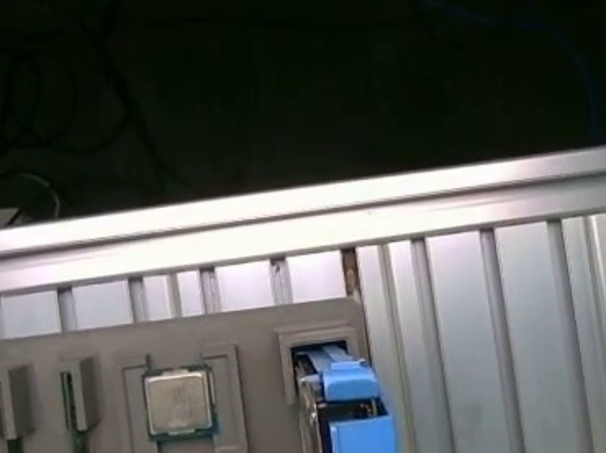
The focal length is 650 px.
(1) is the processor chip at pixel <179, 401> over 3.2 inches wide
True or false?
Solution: False
